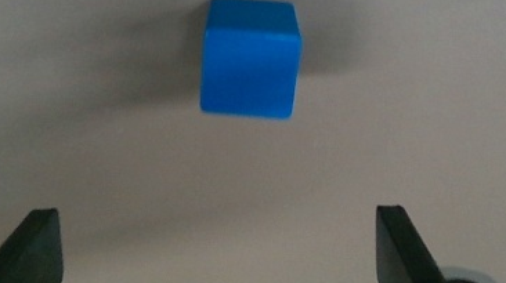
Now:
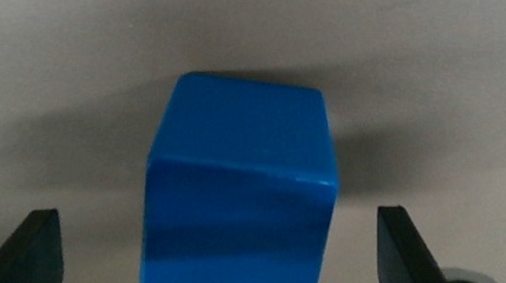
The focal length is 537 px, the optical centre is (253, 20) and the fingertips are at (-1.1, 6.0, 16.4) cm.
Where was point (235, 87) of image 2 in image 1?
[244, 2]
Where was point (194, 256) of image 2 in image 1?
[228, 82]
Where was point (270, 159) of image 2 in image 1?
[266, 31]
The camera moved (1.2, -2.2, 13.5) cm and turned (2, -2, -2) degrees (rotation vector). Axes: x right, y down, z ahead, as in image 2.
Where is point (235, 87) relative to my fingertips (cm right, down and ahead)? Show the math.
In image 1: (244, 2)
Lens distortion: small
Corrected for the turn = (244, 2) rotated by (-2, 2, 2) degrees = (263, 21)
Shift in y = 21 - 87 = -66 px
Pixels from centre = 21 - 20 = 1 px
Depth = (focal length * move down - pixels from centre * move ahead) / shift = (537 * (-2.2) - 1 * 13.5) / (-66) = (-1181.4 - 13.5) / (-66) = -1194.9 / (-66) = 18.1 cm
Right of the camera = (x - centre x) * depth / focal length = (235 - 253) * 18.1 / 537 = -0.6 cm
Down from the camera = (y - centre y) * depth / focal length = (87 - 20) * 18.1 / 537 = 2.3 cm
Offset = (right, down, depth) - fingertips = (-0.6, 2.3, 18.1) - (-1.1, 6.0, 16.4) = (0.5, -3.7, 1.7) cm
Between the fingers? no
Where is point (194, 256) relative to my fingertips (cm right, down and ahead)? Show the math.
In image 1: (228, 82)
Lens distortion: small
Corrected for the turn = (228, 82) rotated by (-2, 2, 2) degrees = (244, 100)
Shift in y = 100 - 256 = -156 px
Pixels from centre = 100 - 20 = 80 px
Depth = (focal length * move down - pixels from centre * move ahead) / shift = (537 * (-2.2) - 80 * 13.5) / (-156) = (-1181.4 - 1080) / (-156) = -2261.4 / (-156) = 14.5 cm
Right of the camera = (x - centre x) * depth / focal length = (194 - 253) * 14.5 / 537 = -1.6 cm
Down from the camera = (y - centre y) * depth / focal length = (256 - 20) * 14.5 / 537 = 6.4 cm
Offset = (right, down, depth) - fingertips = (-1.6, 6.4, 14.5) - (-1.1, 6.0, 16.4) = (-0.5, 0.4, -1.9) cm
Between the fingers? yes
